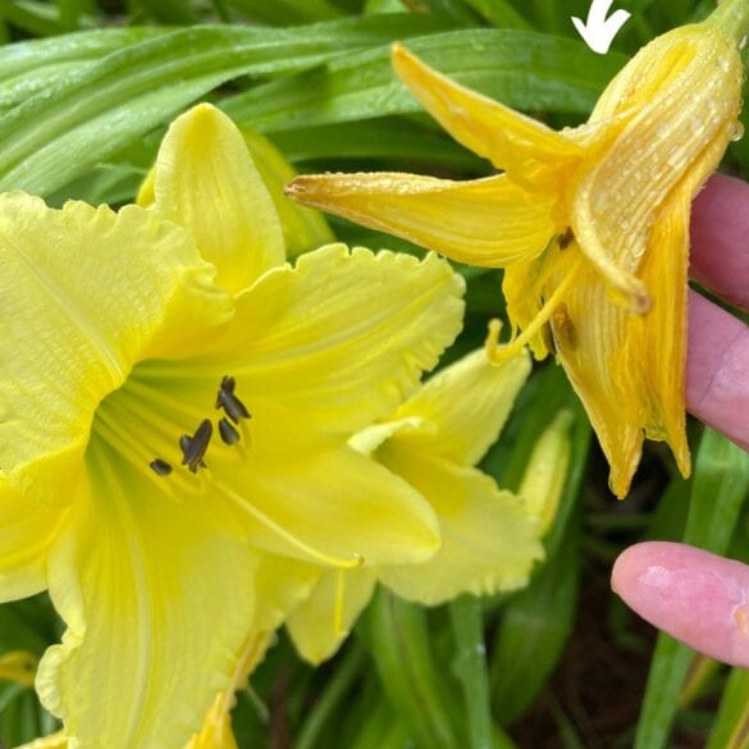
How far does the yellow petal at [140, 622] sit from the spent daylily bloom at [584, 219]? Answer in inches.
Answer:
4.1 inches
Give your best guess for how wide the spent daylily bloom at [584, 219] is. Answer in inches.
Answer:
2.6 inches
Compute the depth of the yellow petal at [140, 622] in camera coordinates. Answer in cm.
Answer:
29.6 centimeters
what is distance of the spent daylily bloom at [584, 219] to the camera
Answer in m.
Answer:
0.268 meters
